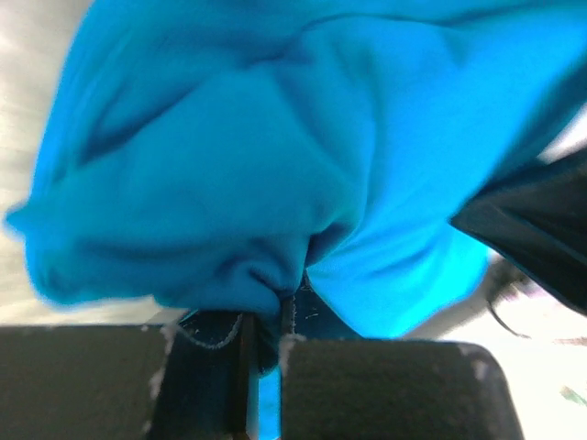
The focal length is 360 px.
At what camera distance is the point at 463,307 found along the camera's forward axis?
0.359 metres

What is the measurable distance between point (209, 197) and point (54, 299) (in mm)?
55

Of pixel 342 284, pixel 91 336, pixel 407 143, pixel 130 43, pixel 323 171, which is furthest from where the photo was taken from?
pixel 342 284

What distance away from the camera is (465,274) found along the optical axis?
233 millimetres

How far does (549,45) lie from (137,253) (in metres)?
0.177

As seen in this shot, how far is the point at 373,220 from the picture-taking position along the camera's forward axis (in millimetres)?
149

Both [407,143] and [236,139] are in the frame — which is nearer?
[236,139]

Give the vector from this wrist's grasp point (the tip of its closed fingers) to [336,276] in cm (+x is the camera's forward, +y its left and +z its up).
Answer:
(1.7, -2.6, -0.7)

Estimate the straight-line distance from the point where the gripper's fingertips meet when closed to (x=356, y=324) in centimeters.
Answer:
6.8

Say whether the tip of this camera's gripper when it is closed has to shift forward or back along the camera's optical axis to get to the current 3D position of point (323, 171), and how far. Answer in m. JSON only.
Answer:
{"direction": "back", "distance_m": 0.035}

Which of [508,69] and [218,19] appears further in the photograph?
[508,69]

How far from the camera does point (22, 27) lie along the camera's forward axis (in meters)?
0.072

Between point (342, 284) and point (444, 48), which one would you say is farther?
point (342, 284)

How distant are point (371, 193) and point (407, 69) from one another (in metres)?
0.046

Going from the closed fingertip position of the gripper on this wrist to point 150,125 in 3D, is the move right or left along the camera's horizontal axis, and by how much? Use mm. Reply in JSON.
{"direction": "left", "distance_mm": 31}

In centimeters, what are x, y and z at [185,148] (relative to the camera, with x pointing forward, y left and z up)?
(9.5, 2.8, 1.9)

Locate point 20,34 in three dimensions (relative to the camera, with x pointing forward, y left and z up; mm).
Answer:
(72, 55, 38)

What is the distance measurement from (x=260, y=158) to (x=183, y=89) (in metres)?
0.027

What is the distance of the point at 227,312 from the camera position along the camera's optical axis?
0.088 metres

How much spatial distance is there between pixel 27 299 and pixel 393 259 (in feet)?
0.487

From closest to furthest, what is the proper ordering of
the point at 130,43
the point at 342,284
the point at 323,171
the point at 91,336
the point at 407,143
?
the point at 91,336 < the point at 130,43 < the point at 323,171 < the point at 407,143 < the point at 342,284

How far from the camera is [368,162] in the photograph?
0.424 feet

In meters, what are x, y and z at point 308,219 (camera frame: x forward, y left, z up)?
(0.116, -0.005, 0.001)

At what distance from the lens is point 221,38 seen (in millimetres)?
93

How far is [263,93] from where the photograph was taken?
0.331 ft

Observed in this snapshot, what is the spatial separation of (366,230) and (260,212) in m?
0.060

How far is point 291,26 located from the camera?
0.326ft
